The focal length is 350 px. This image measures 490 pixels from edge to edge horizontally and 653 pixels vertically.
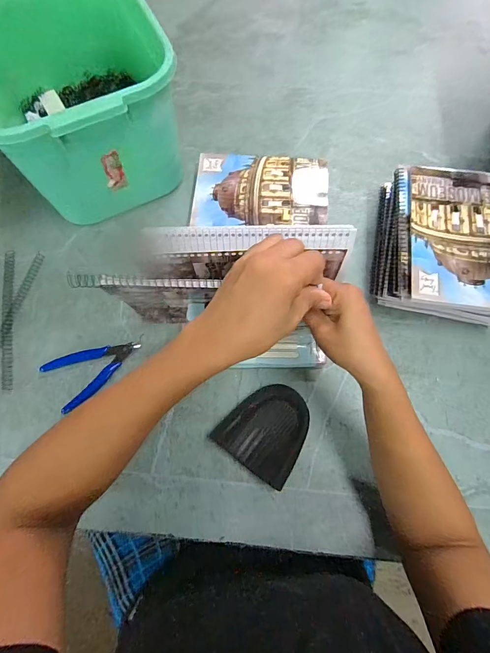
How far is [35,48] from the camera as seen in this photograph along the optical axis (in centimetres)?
55.8

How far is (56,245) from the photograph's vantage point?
524mm

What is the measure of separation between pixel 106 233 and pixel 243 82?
371 mm

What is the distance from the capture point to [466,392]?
450 mm

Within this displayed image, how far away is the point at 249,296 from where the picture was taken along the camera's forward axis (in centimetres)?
24.4

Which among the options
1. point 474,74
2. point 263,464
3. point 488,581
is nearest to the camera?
point 488,581

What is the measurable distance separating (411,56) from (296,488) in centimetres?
77.1

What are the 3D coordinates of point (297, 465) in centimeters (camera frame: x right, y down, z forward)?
(6.4, 17.0, 42.6)

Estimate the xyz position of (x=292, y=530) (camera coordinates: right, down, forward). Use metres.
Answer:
(0.055, 0.238, 0.405)

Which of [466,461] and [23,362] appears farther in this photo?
[23,362]

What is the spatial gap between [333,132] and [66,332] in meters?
0.529

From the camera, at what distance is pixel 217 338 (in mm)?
249

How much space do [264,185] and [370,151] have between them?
0.682 feet

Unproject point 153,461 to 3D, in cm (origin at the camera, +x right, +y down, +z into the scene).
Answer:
(-11.4, 16.8, 43.3)

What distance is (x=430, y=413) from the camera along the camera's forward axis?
1.447 feet

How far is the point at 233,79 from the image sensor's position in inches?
24.54

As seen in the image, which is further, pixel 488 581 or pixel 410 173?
pixel 410 173

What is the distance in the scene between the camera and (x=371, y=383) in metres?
0.311

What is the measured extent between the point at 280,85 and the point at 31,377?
620 mm

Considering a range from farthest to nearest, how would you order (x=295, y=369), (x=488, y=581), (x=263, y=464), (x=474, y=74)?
(x=474, y=74)
(x=295, y=369)
(x=263, y=464)
(x=488, y=581)

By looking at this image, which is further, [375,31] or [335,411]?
[375,31]

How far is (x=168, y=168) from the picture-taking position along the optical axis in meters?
0.526

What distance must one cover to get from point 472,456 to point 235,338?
370 millimetres
